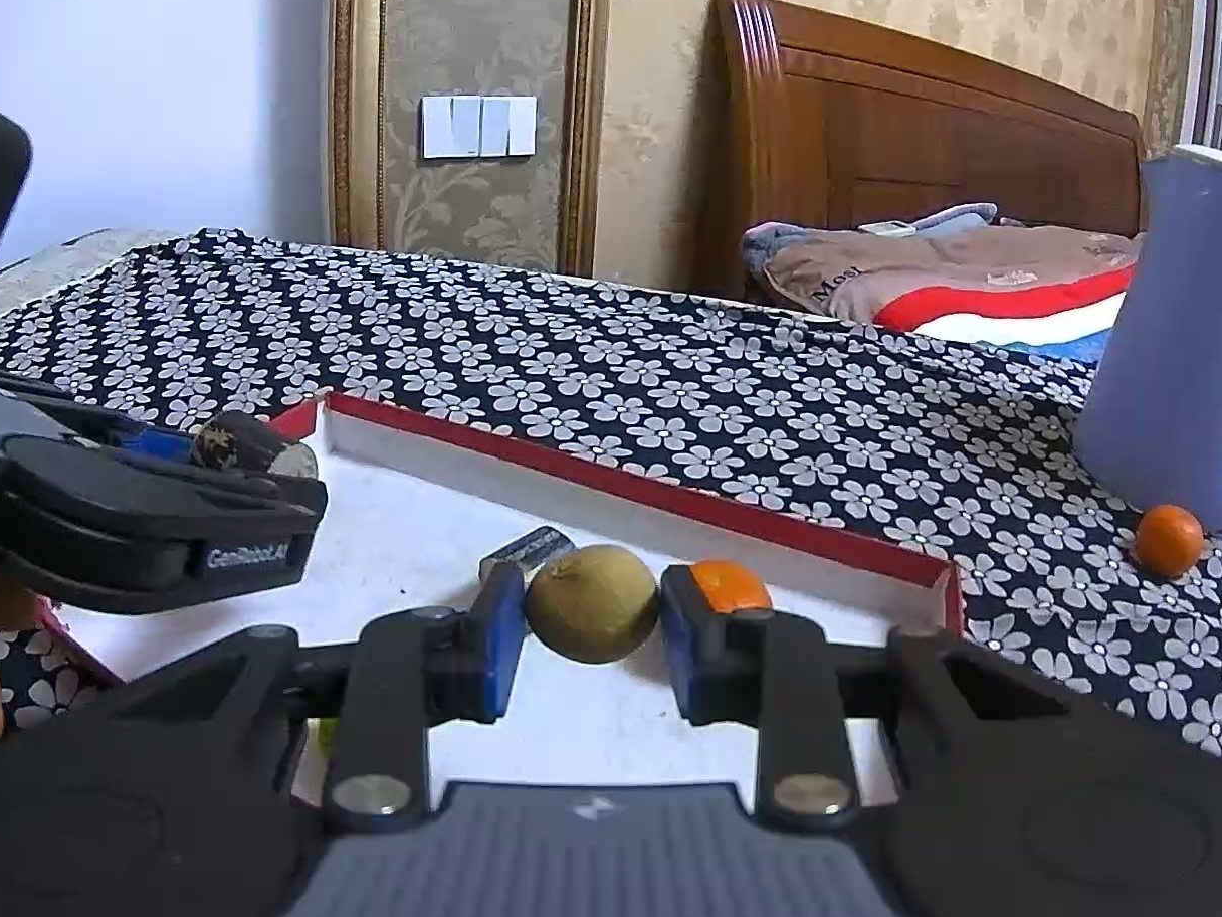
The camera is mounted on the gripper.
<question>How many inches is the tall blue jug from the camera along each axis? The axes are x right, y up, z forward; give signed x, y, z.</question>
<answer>[14.8, -0.5, 14.3]</answer>
